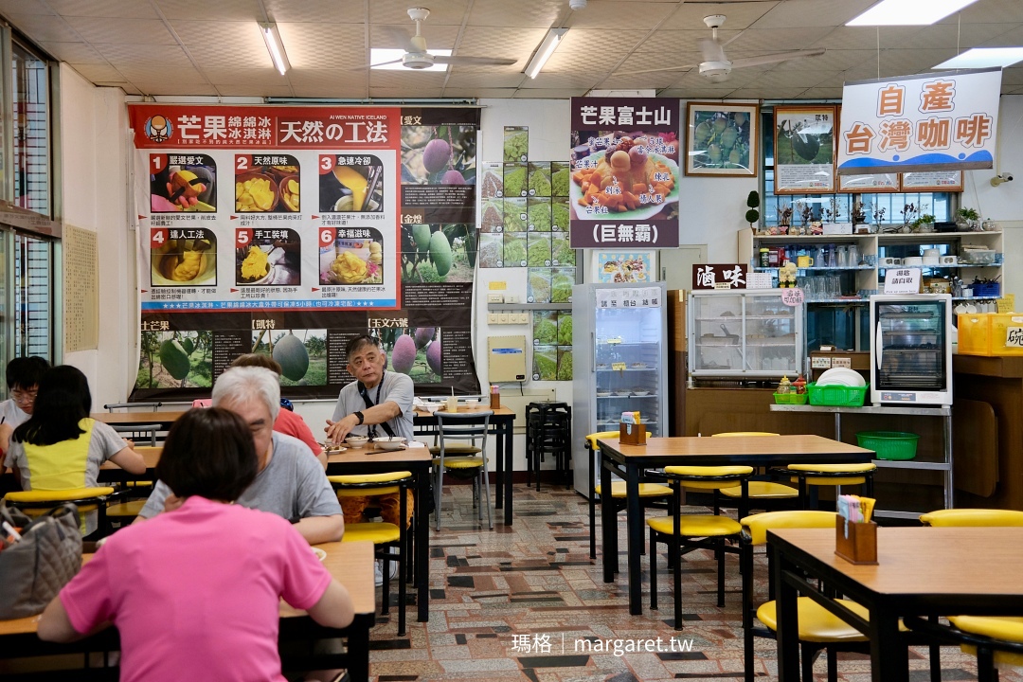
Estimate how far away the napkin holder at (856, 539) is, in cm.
247.9
